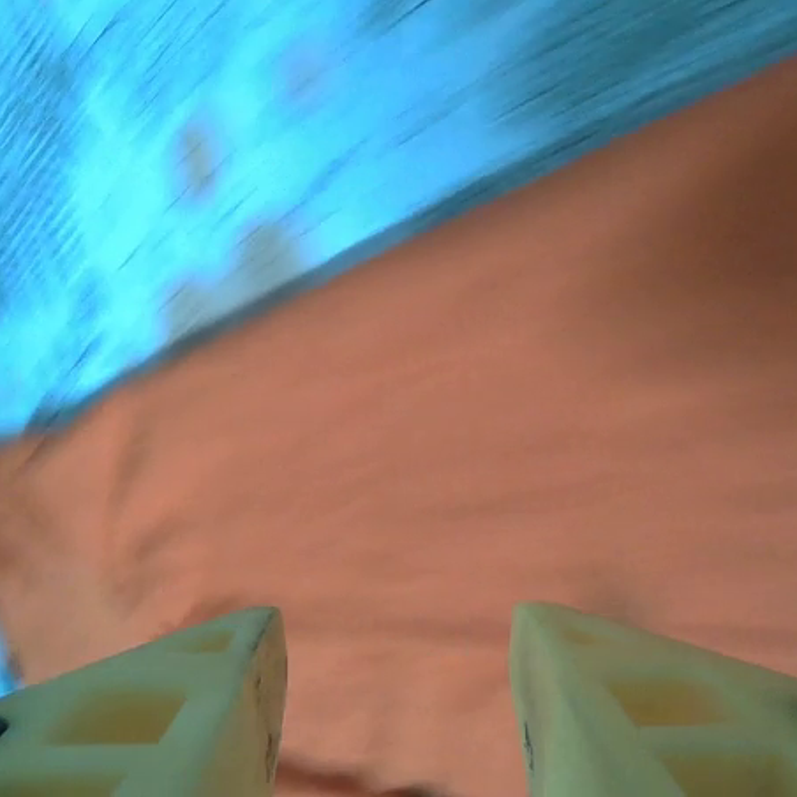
How far off is the orange cloth @ <644, 392> from the hand's fingertips, in cm? Reply in plain English.
Approximately 6.6 cm.
